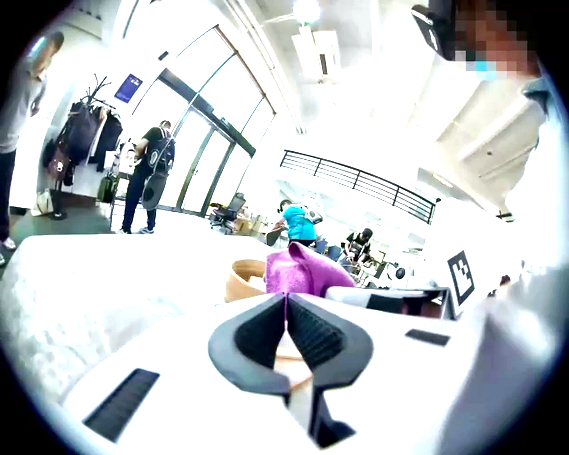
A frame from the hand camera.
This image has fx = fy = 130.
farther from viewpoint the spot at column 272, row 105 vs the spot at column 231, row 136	the spot at column 272, row 105
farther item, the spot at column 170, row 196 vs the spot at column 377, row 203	the spot at column 377, row 203
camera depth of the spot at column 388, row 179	13 ft
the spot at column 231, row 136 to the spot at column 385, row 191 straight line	17 ft
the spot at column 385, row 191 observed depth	13 ft
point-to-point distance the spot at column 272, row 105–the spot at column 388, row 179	16 ft
